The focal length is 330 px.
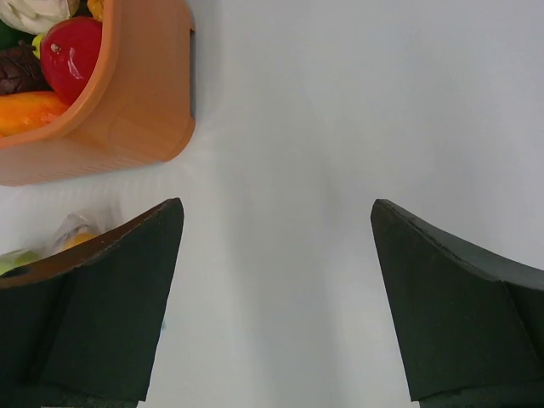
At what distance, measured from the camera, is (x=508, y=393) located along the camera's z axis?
0.07 metres

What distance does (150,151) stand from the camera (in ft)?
1.27

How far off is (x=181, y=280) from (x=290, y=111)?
0.23m

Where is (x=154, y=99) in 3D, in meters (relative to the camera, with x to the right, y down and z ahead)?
(-0.127, -0.111, 0.344)

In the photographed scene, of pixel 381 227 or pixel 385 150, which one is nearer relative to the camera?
pixel 381 227

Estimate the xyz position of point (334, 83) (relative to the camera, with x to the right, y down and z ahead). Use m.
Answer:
(0.068, -0.141, 0.383)

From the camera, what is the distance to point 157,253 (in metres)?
0.12

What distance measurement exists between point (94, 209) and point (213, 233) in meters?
0.18

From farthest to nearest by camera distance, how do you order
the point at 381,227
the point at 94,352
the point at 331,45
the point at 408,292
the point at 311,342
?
the point at 331,45, the point at 311,342, the point at 381,227, the point at 408,292, the point at 94,352

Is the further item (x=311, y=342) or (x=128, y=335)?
(x=311, y=342)

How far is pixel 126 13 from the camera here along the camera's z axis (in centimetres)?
30.4

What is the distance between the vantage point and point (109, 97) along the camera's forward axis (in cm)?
28.6

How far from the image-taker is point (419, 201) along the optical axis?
0.33 meters

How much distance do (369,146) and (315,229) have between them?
0.347 ft

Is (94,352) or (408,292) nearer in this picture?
(94,352)

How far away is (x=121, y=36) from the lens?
29.5 centimetres

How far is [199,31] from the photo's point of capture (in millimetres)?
459

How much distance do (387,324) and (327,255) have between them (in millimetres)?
85

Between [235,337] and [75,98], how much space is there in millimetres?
279

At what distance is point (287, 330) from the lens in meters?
0.34

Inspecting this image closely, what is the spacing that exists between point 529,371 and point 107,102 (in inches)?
12.63

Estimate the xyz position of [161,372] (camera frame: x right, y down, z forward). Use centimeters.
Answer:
(-12.8, 18.6, 36.8)

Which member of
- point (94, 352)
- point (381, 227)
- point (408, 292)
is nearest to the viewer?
point (94, 352)
